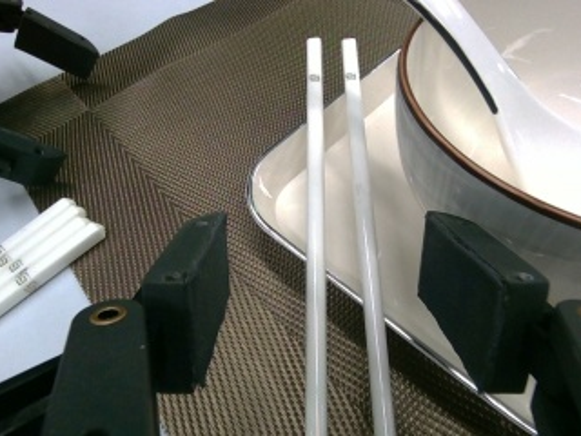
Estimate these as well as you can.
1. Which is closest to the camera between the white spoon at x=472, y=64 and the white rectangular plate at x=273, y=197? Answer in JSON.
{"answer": "white spoon"}
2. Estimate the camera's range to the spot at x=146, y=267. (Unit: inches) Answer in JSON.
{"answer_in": 6.3}
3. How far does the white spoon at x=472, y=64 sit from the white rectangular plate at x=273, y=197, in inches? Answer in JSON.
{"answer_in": 3.4}
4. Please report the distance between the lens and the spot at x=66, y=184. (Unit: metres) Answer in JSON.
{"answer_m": 0.194}
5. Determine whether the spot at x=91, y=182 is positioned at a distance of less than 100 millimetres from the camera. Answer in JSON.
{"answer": false}
